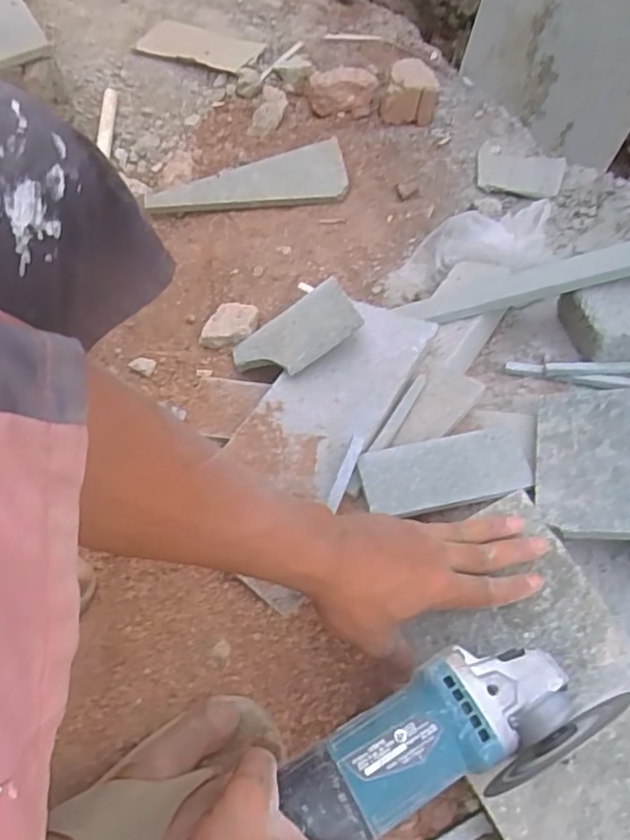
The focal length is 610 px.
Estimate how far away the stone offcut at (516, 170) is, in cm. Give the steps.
Opposite edges: (477, 163), (562, 182)
Actual span: about 12.9 cm
Span in the image = sqrt((562 - 477)^2 + (182 - 163)^2) = 87 px
Depth = focal length * actual span / span in the image = 610 * 12.9 / 87 = 90.4 cm
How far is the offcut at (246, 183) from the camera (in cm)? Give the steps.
Opposite edges: (148, 212), (342, 154)
Actual span: about 29.7 cm
Span in the image = sqrt((342 - 148)^2 + (212 - 154)^2) = 202 px
Depth = focal length * actual span / span in the image = 610 * 29.7 / 202 = 89.7 cm
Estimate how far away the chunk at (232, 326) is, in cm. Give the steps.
Opposite edges: (203, 326), (257, 326)
Actual span: about 6.6 cm
Span in the image = 257 - 203 = 54 px
Depth = focal length * actual span / span in the image = 610 * 6.6 / 54 = 74.6 cm
